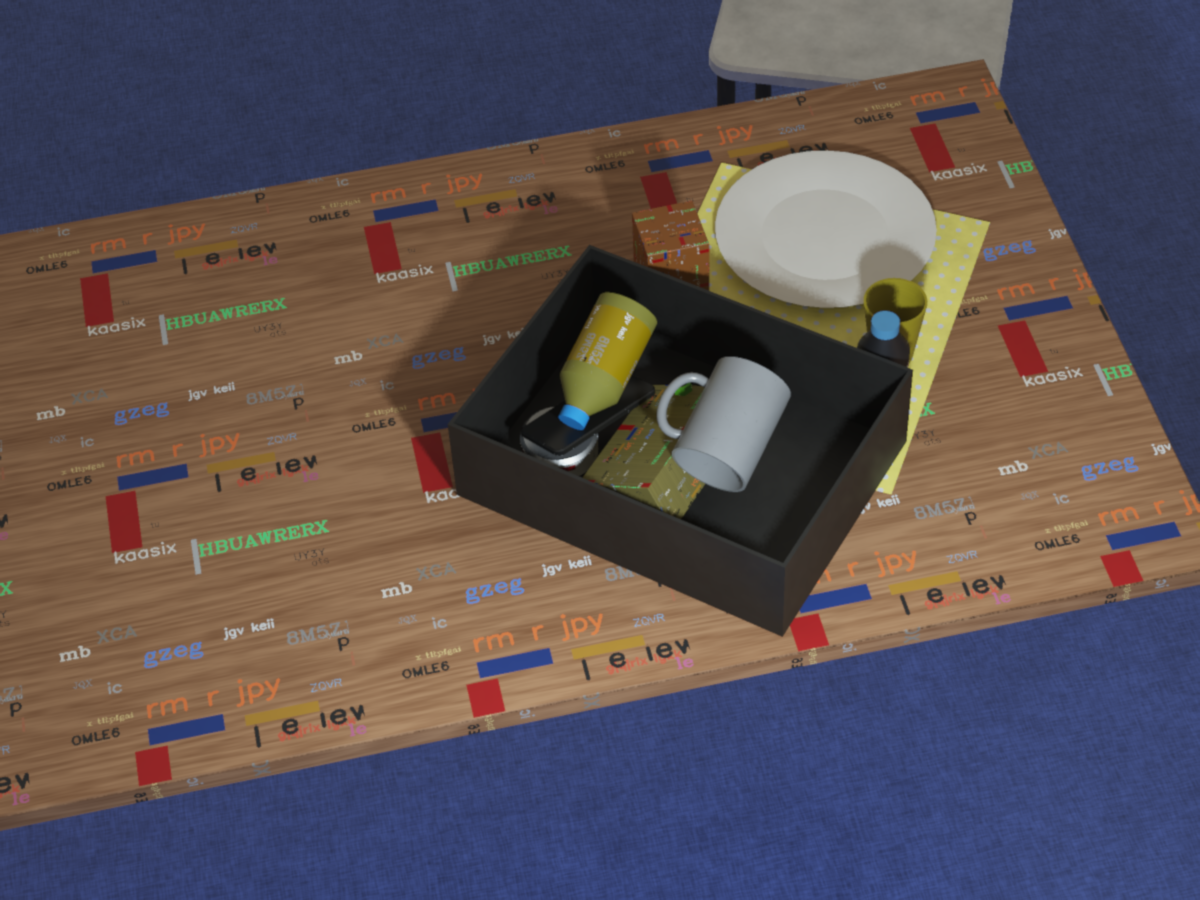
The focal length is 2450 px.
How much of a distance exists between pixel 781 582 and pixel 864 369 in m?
0.300

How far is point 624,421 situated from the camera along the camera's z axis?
8.733 feet

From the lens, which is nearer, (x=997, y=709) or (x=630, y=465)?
(x=630, y=465)

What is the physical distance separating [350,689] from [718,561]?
40.2cm

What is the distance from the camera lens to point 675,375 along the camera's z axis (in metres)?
2.775

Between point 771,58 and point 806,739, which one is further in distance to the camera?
point 771,58

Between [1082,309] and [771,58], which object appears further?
[771,58]

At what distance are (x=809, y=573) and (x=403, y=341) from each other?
23.15 inches

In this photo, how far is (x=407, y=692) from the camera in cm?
251.9

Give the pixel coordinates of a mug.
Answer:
(726, 422)

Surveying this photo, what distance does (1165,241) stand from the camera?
405.2 centimetres

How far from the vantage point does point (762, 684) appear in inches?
138.55

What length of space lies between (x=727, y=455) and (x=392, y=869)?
109.0 cm

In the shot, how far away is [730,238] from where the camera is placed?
2.896 metres

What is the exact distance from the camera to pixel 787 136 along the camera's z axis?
3.027 m

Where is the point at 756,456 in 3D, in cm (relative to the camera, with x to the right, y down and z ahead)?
(16.3, 0.7, 254.2)

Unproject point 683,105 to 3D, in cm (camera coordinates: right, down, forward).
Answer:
(14.7, -60.6, 430.6)

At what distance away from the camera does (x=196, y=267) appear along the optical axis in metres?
2.921
